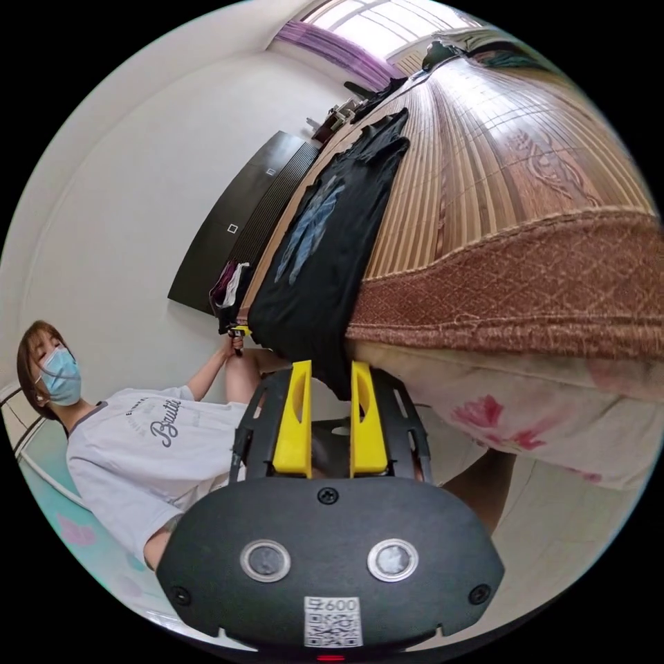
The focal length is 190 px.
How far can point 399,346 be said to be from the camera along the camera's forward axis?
18.1cm

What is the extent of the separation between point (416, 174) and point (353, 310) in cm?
27.4

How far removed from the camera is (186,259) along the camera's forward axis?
5.401 feet

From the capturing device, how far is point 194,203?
160.5 cm

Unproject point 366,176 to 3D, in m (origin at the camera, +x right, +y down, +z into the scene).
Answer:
(0.095, -0.441, 0.406)

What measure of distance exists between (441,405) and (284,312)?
1.467ft

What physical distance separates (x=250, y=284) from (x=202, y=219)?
1286 millimetres

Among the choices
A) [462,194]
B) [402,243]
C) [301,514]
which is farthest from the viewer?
[402,243]

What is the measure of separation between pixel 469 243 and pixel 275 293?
0.63m

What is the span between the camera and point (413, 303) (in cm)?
17.7

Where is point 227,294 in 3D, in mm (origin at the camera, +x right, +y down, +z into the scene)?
(-803, -354, 1358)

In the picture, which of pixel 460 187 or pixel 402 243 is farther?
pixel 402 243

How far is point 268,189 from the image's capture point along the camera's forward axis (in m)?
1.85

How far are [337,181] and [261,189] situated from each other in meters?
1.92

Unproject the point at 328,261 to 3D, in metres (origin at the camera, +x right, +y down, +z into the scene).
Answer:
(-0.004, -0.168, 0.395)

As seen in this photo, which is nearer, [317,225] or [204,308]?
[317,225]

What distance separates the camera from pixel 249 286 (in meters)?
1.41

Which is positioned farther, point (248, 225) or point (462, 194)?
point (248, 225)

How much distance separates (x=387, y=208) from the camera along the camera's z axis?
28.5 centimetres

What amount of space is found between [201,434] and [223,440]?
7.6 cm

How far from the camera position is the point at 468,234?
13.2cm

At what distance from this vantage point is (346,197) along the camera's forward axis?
45.0 centimetres

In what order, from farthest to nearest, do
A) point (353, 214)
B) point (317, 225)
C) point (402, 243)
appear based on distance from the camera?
1. point (317, 225)
2. point (353, 214)
3. point (402, 243)
